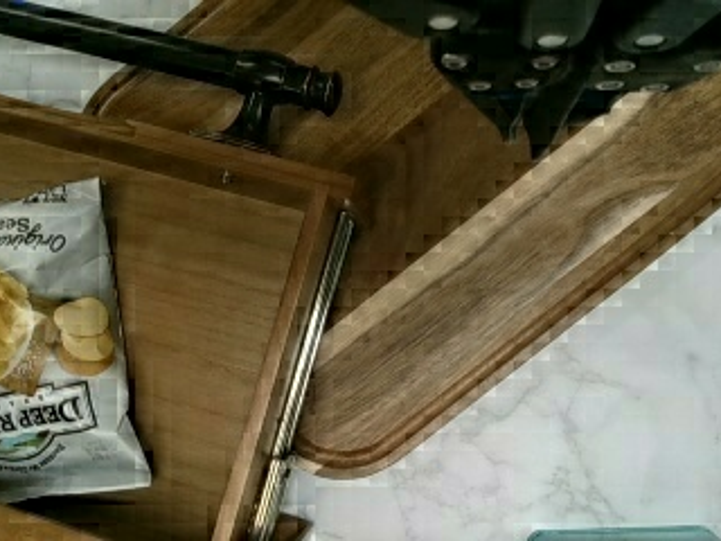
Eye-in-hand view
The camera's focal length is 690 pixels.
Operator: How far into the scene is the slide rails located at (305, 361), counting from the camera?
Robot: Its depth is about 37.7 cm.
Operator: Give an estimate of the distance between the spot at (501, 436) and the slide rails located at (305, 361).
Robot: About 13.7 cm apart.
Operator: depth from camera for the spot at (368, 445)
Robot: Roughly 42.6 cm from the viewpoint.
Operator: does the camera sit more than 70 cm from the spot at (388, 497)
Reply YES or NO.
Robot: NO
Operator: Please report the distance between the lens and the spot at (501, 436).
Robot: I'd say 42.7 cm.
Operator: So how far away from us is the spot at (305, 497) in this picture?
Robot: Close to 43.7 cm.
